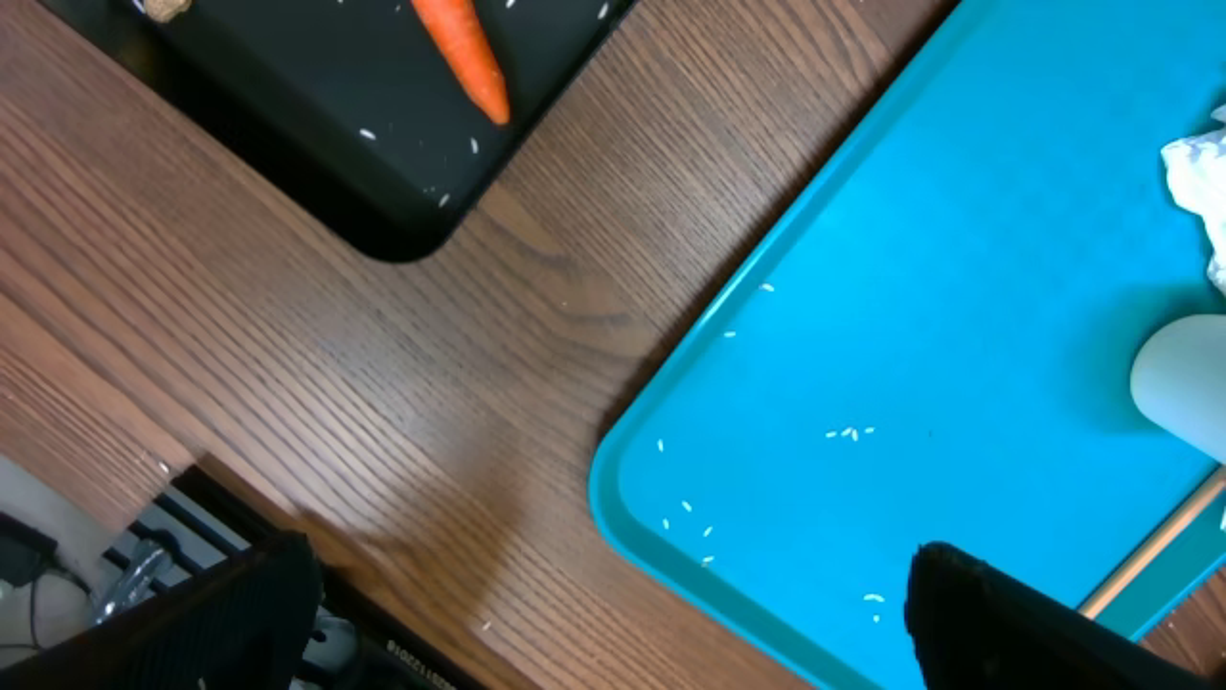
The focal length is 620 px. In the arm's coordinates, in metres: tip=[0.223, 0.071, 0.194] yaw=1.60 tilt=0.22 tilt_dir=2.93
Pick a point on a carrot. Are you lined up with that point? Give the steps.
Carrot: at (466, 46)
Going straight down, the gripper lands at: (589, 314)
Error right in the picture ≈ -0.049 m
Error up in the picture ≈ 0.110 m
Picture right, in the arm's axes = (cos(yaw), sin(yaw)) = (cos(1.60), sin(1.60)) = (-0.029, 1.000)
Picture up, in the arm's axes = (-sin(yaw), cos(yaw)) = (-1.000, -0.029)
Move = error right × picture right + error up × picture up = -0.049 × (-0.029, 1.000) + 0.110 × (-1.000, -0.029) = (-0.109, -0.052) m
Target = tip + move = (0.223, 0.071) + (-0.109, -0.052) = (0.114, 0.019) m
Length of the move = √((-0.109)² + (-0.052)²) = 0.121 m
Lined up (within 0.02 m)? 0.121 ≥ 0.02, so no
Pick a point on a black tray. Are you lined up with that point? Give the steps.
Black tray: at (299, 75)
Going straight down, the gripper lands at: (589, 314)
Error right in the picture ≈ -0.122 m
Error up in the picture ≈ 0.103 m
Picture right, in the arm's axes = (cos(yaw), sin(yaw)) = (cos(1.60), sin(1.60)) = (-0.029, 1.000)
Picture up, in the arm's axes = (-sin(yaw), cos(yaw)) = (-1.000, -0.029)
Move = error right × picture right + error up × picture up = -0.122 × (-0.029, 1.000) + 0.103 × (-1.000, -0.029) = (-0.099, -0.125) m
Target = tip + move = (0.223, 0.071) + (-0.099, -0.125) = (0.124, -0.054) m
Length of the move = √((-0.099)² + (-0.125)²) = 0.159 m
Lined up (within 0.02 m)? 0.159 ≥ 0.02, so no
